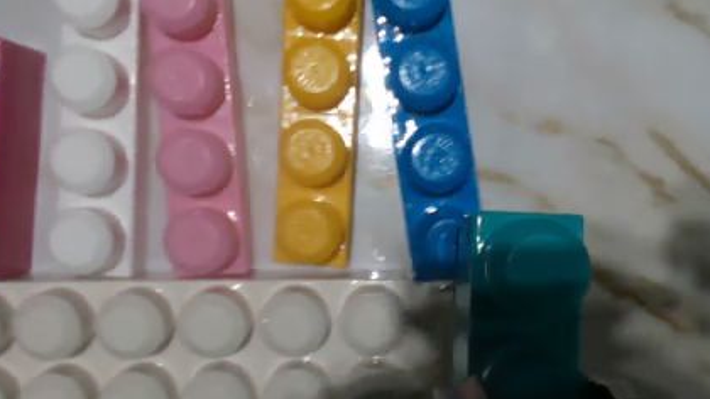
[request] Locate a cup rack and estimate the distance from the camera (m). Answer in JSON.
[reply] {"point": null, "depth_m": null}
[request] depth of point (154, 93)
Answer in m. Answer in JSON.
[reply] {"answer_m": 0.304}
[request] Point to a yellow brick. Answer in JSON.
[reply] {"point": [315, 109]}
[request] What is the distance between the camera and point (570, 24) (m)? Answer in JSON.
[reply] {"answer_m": 0.333}
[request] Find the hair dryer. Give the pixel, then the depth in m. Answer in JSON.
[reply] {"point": null, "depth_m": null}
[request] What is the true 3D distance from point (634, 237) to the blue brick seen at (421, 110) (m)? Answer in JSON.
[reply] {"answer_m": 0.119}
